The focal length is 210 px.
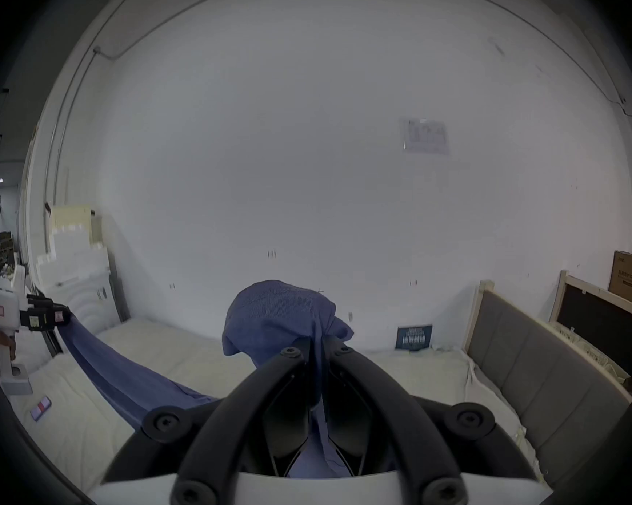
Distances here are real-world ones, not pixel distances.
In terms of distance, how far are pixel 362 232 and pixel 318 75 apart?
741mm

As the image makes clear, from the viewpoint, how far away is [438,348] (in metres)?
0.78

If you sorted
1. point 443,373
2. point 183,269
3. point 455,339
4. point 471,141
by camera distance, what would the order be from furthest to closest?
point 183,269, point 455,339, point 471,141, point 443,373

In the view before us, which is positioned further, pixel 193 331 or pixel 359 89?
pixel 193 331

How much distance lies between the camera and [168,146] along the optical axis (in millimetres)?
846

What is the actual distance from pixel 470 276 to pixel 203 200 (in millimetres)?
1290

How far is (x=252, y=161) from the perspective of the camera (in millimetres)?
808

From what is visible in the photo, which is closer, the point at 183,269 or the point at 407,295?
the point at 407,295

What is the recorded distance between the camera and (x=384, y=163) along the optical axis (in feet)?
2.44

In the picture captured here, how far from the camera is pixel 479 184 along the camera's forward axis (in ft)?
2.27

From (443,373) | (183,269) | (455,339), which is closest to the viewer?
(443,373)

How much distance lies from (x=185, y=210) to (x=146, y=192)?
0.37 metres

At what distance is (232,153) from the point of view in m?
0.81

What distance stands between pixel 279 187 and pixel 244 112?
0.41 m

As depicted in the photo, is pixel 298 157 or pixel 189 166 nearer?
pixel 298 157

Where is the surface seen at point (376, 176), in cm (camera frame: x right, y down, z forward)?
(23.7, -29.8, 75.8)

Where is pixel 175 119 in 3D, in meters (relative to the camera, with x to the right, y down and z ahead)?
(-0.784, -0.733, 0.814)

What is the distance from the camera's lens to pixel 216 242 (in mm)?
893

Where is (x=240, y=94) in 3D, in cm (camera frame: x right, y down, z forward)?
(-36.2, -75.1, 75.4)

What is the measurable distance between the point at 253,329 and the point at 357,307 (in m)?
0.79

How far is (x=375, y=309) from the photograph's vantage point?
849 mm

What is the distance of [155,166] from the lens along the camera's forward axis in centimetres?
87.6

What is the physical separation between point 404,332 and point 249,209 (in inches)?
34.68
